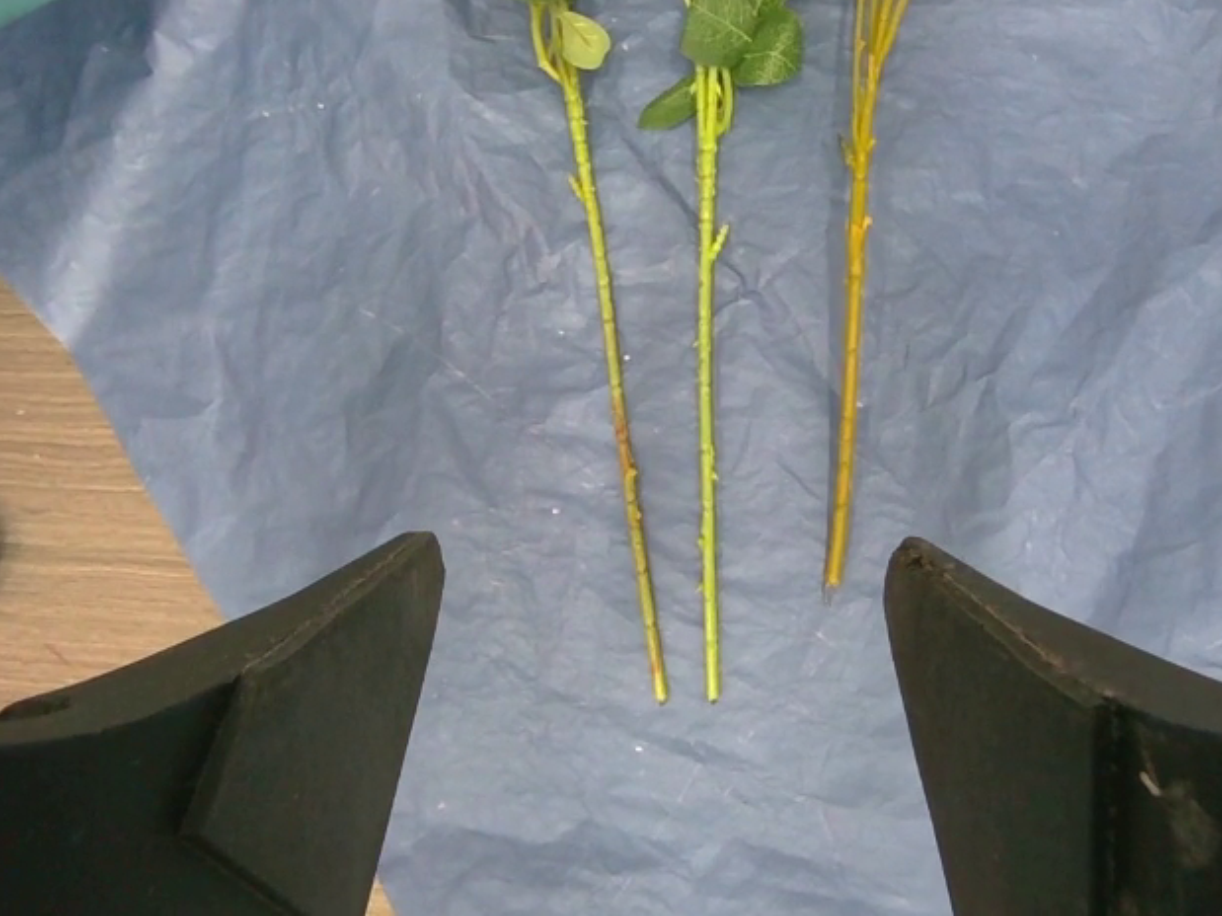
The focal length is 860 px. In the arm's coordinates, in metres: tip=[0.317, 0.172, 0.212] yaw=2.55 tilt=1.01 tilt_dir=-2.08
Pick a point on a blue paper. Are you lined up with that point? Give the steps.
Blue paper: pixel (1191, 338)
Spot straight below the gripper: (725, 559)
Offset right in the picture ≈ 0.176 m
Offset up in the picture ≈ 0.081 m
Picture right, in the arm's axes = (cos(yaw), sin(yaw)) = (cos(2.55), sin(2.55)) = (-0.830, 0.558)
Picture up, in the arm's axes = (-sin(yaw), cos(yaw)) = (-0.558, -0.830)
Move = offset right × picture right + offset up × picture up = 0.176 × (-0.830, 0.558) + 0.081 × (-0.558, -0.830) = (-0.191, 0.031) m
Target = tip + move = (0.317, 0.172) + (-0.191, 0.031) = (0.126, 0.203) m
Distance to move = √((-0.191)² + 0.031²) = 0.193 m
Lined up (within 0.02 m)? 0.193 ≥ 0.02, so no
